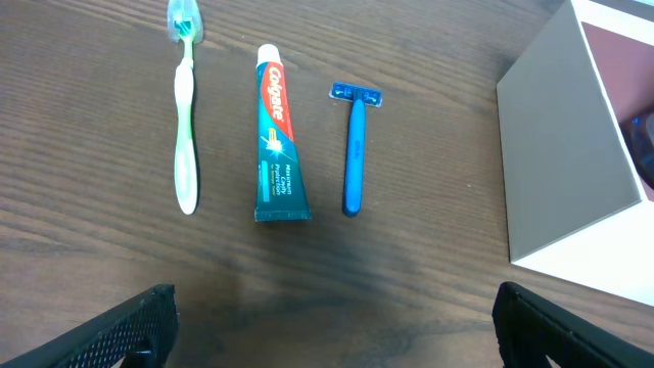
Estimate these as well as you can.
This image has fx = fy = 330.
- How much more must the gripper move forward for its fingers to be level with the blue razor? Roughly is fine. Spell it out.
- twenty centimetres
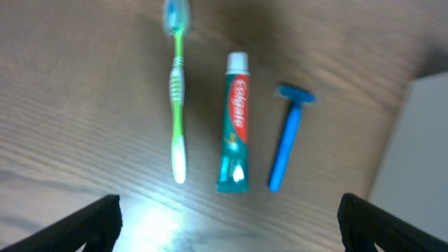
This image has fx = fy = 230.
- How much more must the gripper move forward for its fingers to be level with the toothpaste tube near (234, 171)? Roughly is fine. Spell it out.
- twelve centimetres
